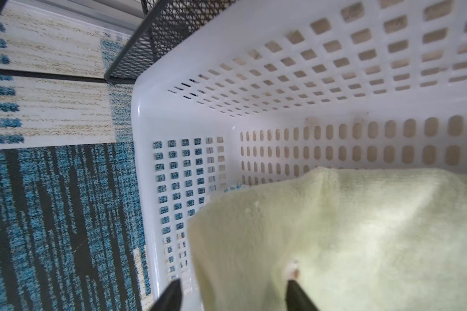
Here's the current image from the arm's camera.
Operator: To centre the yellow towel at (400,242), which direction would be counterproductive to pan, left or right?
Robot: left
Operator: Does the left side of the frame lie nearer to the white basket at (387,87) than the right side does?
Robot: no
